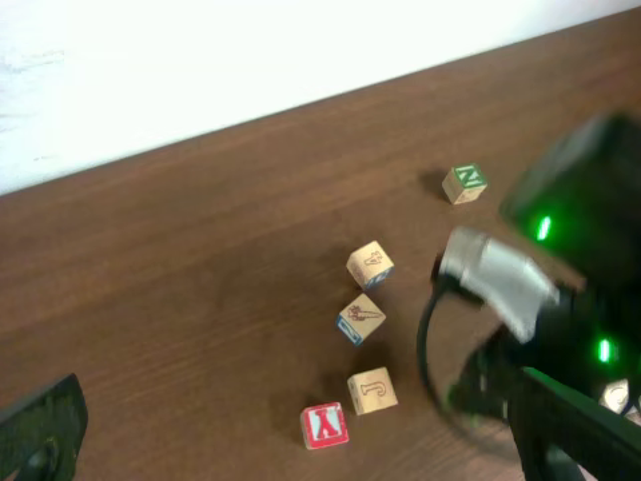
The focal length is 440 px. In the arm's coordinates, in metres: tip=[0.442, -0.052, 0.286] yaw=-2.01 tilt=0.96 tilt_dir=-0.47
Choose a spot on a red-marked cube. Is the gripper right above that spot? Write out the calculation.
Red-marked cube: at (323, 426)
Where the gripper would land: (277, 456)
Offset right in the image ≈ 0.035 m
Offset up in the image ≈ 0.021 m
Image right, in the arm's axes = (cos(yaw), sin(yaw)) = (cos(-2.01), sin(-2.01)) = (-0.425, -0.905)
Image up, in the arm's axes = (-sin(yaw), cos(yaw)) = (0.905, -0.425)
Move = offset right · image right + offset up · image up = 0.035 · (-0.425, -0.905) + 0.021 · (0.905, -0.425) = (0.004, -0.041) m
Goal = tip + move = (0.442, -0.052) + (0.004, -0.041) = (0.446, -0.093) m
Length of the move = √(0.004² + (-0.041)²) = 0.041 m
Lined up (within 0.02 m)? 0.041 ≥ 0.02, so no
